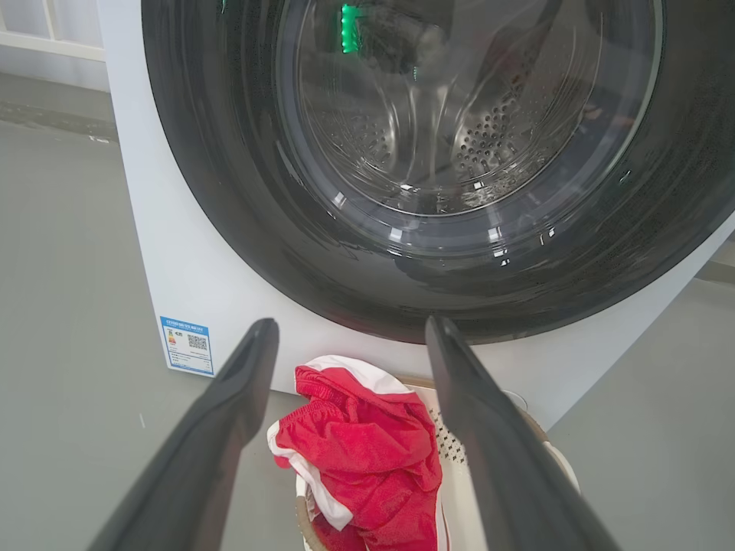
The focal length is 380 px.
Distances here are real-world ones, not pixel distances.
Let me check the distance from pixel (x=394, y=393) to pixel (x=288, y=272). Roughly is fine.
8 inches
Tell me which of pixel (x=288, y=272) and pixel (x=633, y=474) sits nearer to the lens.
pixel (x=288, y=272)
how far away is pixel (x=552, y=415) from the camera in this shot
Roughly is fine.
22 inches
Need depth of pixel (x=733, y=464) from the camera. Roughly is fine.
26 inches
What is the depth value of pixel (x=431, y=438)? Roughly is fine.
19 inches
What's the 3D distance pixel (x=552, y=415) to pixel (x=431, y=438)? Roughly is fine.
7 inches
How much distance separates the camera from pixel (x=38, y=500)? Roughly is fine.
16 inches
